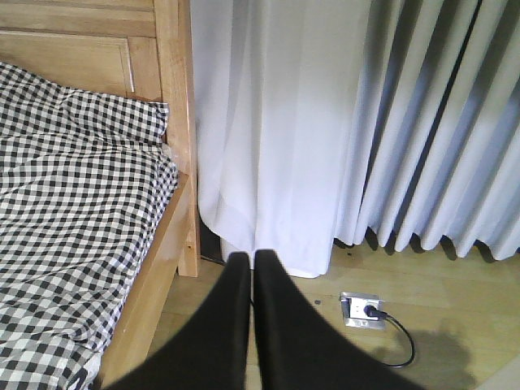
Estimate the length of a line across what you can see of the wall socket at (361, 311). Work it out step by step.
Real size ≈ 10.0 cm
Edge pixels: (360, 326), (364, 293)
Size in the image = √((364 - 360)² + (326 - 293)²) = 33 px
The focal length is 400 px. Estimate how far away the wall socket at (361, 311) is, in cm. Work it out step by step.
Depth = focal length · real size / size in the image = 400 · 10.0 / 33 = 121.2 cm
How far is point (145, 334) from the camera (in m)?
0.787
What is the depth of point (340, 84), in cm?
98.8
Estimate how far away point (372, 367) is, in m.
0.064
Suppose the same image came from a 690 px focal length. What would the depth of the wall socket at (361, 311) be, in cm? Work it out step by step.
Depth = focal length · real size / size in the image = 690 · 10.0 / 33 = 209.1 cm
